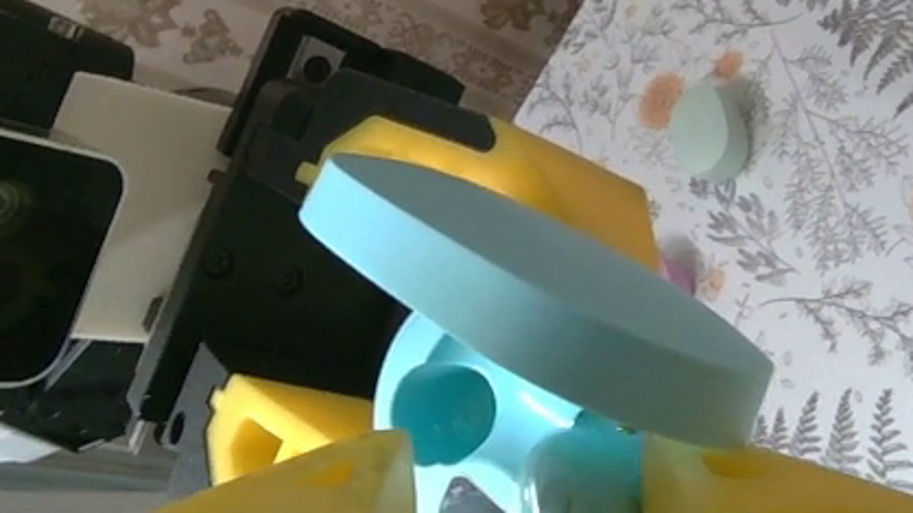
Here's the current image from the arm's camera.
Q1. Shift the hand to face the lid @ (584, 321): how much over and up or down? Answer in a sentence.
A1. To line the gripper up with the lid @ (584, 321), it should move 0.5 cm right and 2.4 cm up.

